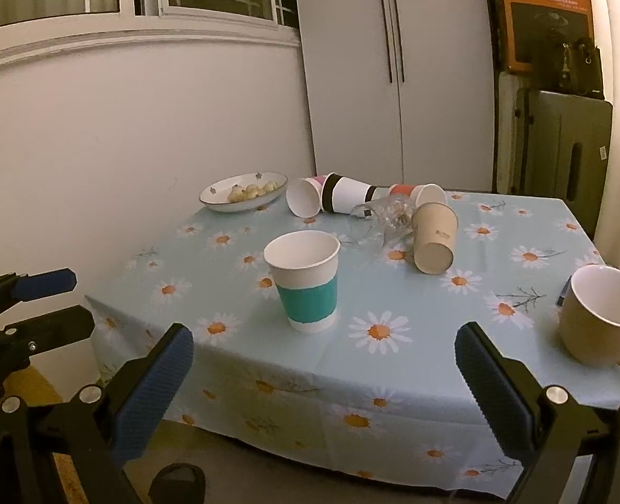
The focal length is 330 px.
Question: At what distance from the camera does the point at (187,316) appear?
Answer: Estimated at 38.9 cm.

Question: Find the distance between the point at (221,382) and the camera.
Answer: Maybe 37.0 cm.

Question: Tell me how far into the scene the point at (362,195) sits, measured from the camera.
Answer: 54.8 cm.

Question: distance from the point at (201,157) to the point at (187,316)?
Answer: Just about 82.5 cm.

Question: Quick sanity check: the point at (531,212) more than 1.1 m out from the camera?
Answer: no

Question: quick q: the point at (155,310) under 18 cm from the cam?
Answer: no

